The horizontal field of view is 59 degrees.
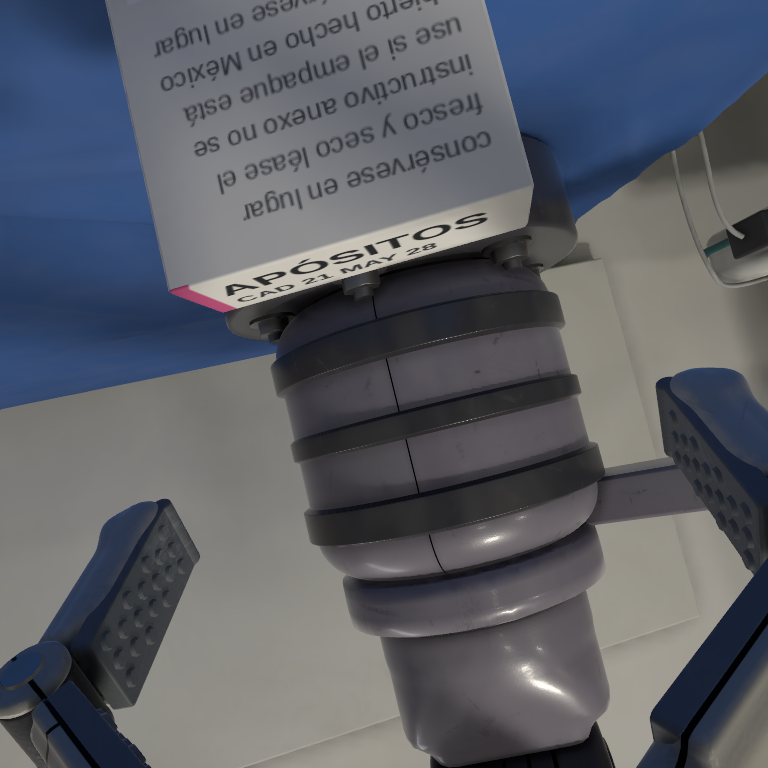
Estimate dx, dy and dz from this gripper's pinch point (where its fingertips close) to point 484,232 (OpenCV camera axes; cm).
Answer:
(1.6, -4.7, 0.9)

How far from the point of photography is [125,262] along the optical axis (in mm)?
371

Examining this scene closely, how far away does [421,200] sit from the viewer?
120 millimetres

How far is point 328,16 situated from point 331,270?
0.047m

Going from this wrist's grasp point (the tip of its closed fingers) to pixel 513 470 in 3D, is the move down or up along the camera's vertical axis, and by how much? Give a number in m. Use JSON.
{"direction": "down", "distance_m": 0.023}

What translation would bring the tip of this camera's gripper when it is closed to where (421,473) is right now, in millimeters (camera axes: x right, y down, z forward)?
(12, 24, 179)

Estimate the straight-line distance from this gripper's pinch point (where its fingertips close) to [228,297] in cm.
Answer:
5.2

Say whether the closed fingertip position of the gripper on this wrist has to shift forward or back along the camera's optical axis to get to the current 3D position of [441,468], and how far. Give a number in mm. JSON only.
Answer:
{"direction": "forward", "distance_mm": 177}

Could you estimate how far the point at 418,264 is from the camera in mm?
334

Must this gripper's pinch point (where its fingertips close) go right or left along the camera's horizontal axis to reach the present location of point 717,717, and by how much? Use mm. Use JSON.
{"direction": "right", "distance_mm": 27}

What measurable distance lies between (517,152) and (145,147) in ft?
0.230

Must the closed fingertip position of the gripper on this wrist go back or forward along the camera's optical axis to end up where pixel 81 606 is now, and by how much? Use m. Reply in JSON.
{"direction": "back", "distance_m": 0.021}

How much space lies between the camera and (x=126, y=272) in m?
0.388

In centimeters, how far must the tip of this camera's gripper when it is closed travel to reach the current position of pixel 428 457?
18.0

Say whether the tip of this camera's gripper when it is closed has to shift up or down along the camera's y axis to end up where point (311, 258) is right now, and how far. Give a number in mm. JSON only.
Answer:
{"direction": "up", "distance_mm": 40}

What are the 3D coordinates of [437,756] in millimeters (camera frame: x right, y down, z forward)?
(28, 193, 349)

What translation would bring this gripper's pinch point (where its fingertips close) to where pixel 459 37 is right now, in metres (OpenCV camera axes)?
(0.009, -0.078, -0.008)

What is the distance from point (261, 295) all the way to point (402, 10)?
6.1 cm

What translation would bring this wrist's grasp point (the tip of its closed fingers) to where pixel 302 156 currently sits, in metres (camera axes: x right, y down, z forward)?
(-0.020, -0.058, -0.004)

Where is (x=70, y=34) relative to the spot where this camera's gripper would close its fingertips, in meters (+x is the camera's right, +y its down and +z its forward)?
(-0.091, -0.113, 0.058)
